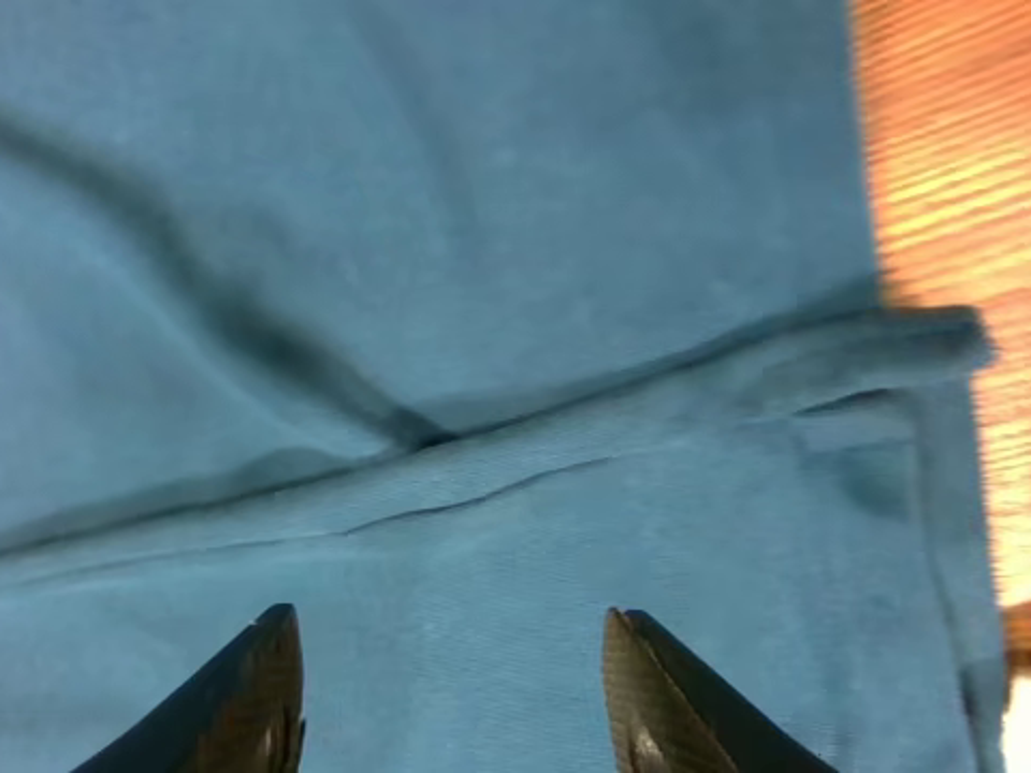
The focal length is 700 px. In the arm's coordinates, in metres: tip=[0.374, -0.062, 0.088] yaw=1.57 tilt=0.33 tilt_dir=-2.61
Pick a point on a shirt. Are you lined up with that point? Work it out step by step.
Shirt: pixel (430, 464)
Spot straight below the gripper: (532, 462)
Offset right in the image ≈ -0.029 m
Offset up in the image ≈ -0.003 m
Image right, in the arm's axes = (cos(yaw), sin(yaw)) = (cos(1.57), sin(1.57)) = (0.001, 1.000)
Image up, in the arm's axes = (-sin(yaw), cos(yaw)) = (-1.000, 0.001)
Move = offset right · image right + offset up · image up = -0.029 · (0.001, 1.000) + (-0.003) · (-1.000, 0.001) = (0.003, -0.029) m
Goal = tip + move = (0.374, -0.062) + (0.003, -0.029) = (0.377, -0.091) m
Length of the move = √(0.003² + (-0.029)²) = 0.029 m
Lined up (within 0.02 m)? 0.029 ≥ 0.02, so no
